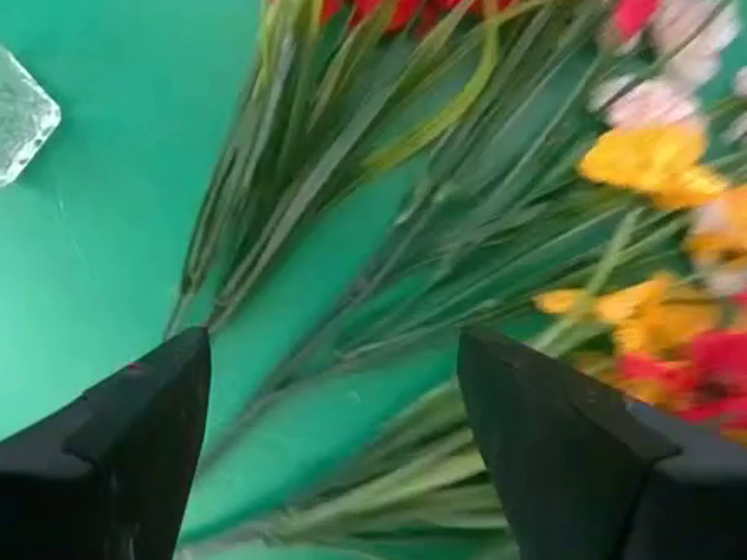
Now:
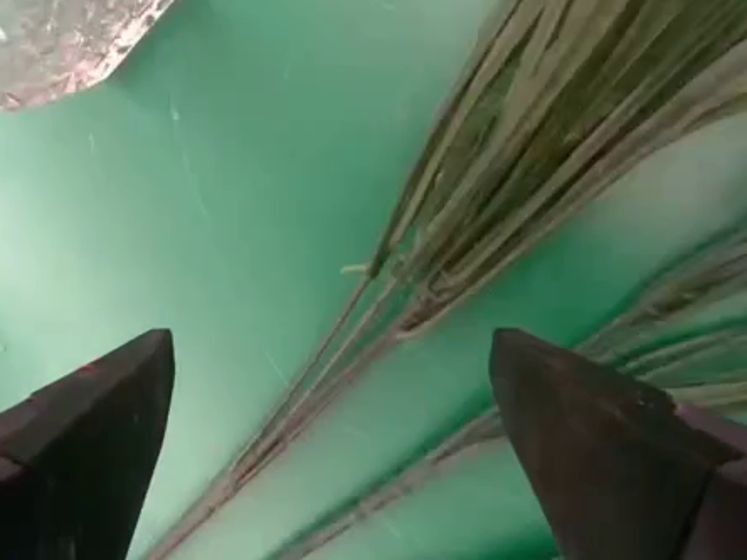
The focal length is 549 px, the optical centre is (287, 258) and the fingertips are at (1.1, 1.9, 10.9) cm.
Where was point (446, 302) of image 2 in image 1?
[228, 305]
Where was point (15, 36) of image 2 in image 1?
out of view
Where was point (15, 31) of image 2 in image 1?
out of view
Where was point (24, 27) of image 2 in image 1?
out of view
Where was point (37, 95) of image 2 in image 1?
out of view
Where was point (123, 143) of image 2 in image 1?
[27, 225]
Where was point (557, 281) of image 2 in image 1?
[297, 284]
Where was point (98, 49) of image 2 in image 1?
[4, 163]
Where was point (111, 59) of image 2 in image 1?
[14, 169]
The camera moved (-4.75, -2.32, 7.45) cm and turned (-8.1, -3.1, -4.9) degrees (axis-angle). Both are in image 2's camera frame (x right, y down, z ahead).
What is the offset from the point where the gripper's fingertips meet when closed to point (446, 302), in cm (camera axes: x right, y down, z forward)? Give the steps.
Same point in image 1: (228, 305)
Lens distortion: small
Without the rotation = (228, 305) rotated by (8.1, 3.1, 4.9) degrees = (258, 223)
Disparity in x = 258 - 446 = -188 px
Pixels from centre = 258 - 287 = -29 px
Depth = (focal length * move right - pixels from centre * move ahead) / disparity = (549 * (-4.75) - (-29) * 7.45) / (-188) = (-2607.75 - (-216.05)) / (-188) = -2391.7 / (-188) = 12.7 cm
Right of the camera = (x - centre x) * depth / focal length = (446 - 287) * 12.7 / 549 = 3.7 cm
Down from the camera = (y - centre y) * depth / focal length = (302 - 258) * 12.7 / 549 = 1.0 cm
From the fingertips = (right, down, depth) - fingertips = (3.7, 1.0, 12.7) - (1.1, 1.9, 10.9) = (2.6, -0.9, 1.8) cm
Would the fingertips close on that exact spot? no
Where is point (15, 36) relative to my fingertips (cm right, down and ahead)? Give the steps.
Same point in image 1: out of view, so can't triangulate
Estimated depth: about 10.3 cm
Right of the camera = (x - centre x) * depth / focal length = (15 - 287) * 10.3 / 549 = -5.1 cm
Down from the camera = (y - centre y) * depth / focal length = (36 - 258) * 10.3 / 549 = -4.2 cm
From the fingertips = (right, down, depth) - fingertips = (-5.1, -4.2, 10.3) - (1.1, 1.9, 10.9) = (-6.2, -6.1, -0.6) cm
Would the fingertips close on that exact spot? no
